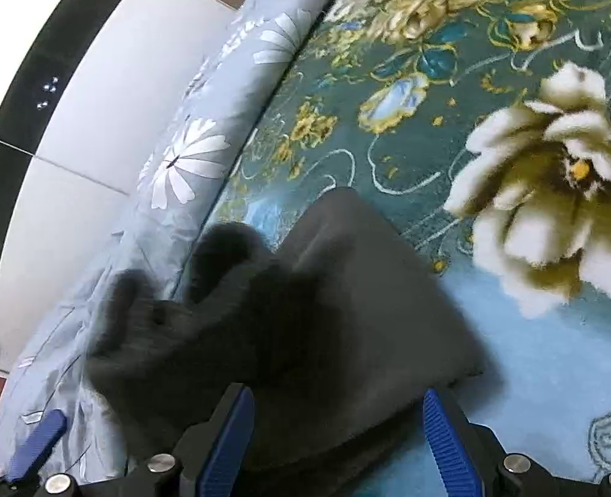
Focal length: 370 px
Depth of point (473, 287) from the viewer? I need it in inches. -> About 7.5 in.
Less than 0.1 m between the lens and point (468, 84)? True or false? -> false
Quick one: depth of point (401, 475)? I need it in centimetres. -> 18.0 cm, roughly.
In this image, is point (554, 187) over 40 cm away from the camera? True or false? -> false
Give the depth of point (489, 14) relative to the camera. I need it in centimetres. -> I'd say 25.2 cm.
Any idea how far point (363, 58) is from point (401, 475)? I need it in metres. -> About 0.421 m, straight-line.
